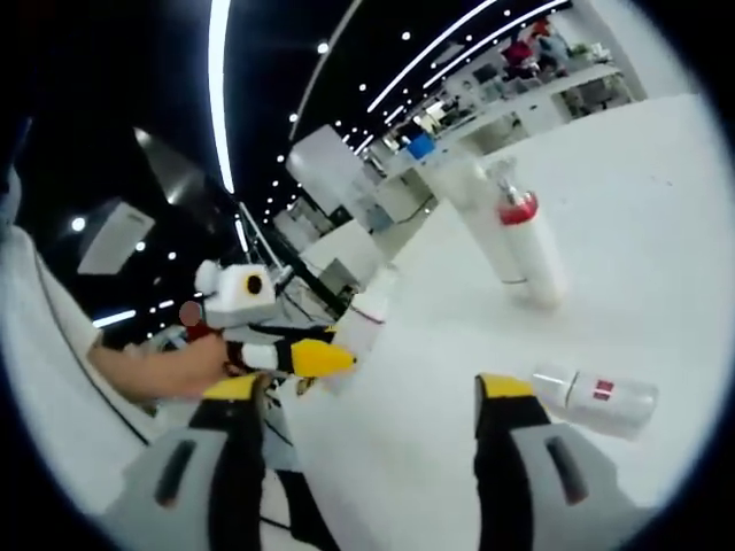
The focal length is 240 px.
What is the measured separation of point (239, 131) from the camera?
2.742 meters

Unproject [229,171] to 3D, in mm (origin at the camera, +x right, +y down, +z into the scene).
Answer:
(-2106, -1534, 2950)

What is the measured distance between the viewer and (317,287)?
0.926m

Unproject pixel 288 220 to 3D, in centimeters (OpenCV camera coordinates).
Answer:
(-183.7, -120.3, 522.2)

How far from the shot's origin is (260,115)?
2.744 meters

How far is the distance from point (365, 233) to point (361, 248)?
6.00 inches

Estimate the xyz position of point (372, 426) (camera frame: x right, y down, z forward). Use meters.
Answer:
(0.005, 0.204, 0.275)

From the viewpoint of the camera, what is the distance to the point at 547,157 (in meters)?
0.492

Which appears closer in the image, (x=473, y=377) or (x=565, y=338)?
(x=565, y=338)

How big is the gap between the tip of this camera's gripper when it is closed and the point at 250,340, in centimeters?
15.5

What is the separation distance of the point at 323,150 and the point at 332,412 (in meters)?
4.851

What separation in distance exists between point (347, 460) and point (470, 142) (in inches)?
120.99

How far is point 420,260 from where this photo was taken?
58.3 centimetres

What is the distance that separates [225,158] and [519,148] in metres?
3.319

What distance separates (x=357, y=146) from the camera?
485.1 cm

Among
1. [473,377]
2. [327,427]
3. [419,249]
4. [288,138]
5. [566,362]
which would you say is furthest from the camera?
[288,138]

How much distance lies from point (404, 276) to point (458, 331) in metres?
0.273

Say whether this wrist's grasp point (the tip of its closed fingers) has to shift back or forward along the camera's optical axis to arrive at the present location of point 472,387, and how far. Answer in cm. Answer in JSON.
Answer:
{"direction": "forward", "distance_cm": 10.1}

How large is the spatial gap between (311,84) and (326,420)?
3.895 metres

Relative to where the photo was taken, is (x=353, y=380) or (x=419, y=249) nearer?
(x=353, y=380)

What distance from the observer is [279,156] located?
4.363 meters

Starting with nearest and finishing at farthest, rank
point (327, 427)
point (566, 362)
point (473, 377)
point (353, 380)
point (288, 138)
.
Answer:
point (566, 362)
point (473, 377)
point (327, 427)
point (353, 380)
point (288, 138)

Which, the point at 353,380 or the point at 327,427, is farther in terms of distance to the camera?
the point at 353,380

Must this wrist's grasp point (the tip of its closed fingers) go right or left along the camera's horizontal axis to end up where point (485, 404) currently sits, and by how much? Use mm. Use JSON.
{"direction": "right", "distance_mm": 37}

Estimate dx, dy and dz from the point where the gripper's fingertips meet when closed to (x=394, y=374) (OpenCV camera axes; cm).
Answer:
(2.6, 9.5, 20.7)

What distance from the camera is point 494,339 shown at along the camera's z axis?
25.8 centimetres

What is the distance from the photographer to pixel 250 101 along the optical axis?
7.612 ft
